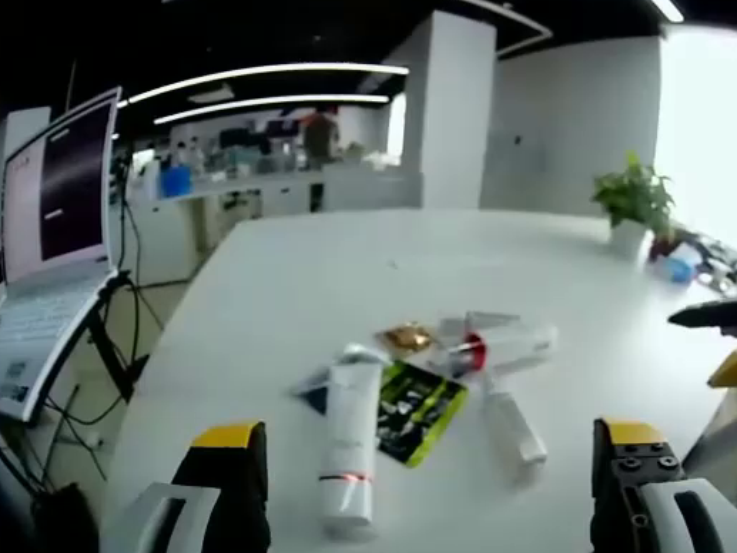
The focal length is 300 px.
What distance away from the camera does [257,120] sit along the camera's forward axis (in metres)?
4.431

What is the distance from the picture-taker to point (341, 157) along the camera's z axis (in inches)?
152.41

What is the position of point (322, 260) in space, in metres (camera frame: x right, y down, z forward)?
(-0.103, -0.037, 0.678)

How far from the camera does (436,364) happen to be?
0.348 meters

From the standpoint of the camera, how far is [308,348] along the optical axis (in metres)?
0.385

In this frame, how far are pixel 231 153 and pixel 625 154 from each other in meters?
5.156

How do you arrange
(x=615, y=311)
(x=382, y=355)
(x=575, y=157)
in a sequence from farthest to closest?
1. (x=575, y=157)
2. (x=615, y=311)
3. (x=382, y=355)

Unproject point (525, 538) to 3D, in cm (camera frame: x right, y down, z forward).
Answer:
(10.9, 19.9, 14.0)

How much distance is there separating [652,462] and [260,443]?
129 millimetres

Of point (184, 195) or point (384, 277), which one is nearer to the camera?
point (384, 277)

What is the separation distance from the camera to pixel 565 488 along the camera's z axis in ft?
0.561

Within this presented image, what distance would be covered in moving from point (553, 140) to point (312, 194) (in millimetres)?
2311

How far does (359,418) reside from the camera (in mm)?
249

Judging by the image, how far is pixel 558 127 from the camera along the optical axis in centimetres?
224.9

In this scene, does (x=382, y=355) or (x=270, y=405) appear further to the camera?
(x=382, y=355)

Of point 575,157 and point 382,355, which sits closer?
point 382,355

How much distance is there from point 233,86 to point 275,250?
5177 mm

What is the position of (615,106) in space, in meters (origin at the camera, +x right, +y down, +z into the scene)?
(1.981, -1.526, 1.608)

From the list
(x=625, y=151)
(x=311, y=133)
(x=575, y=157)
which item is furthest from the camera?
(x=311, y=133)

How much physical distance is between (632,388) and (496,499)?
0.833 ft

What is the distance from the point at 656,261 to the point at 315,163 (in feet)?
12.854

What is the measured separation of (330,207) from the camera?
4.279 ft

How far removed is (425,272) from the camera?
60.6cm
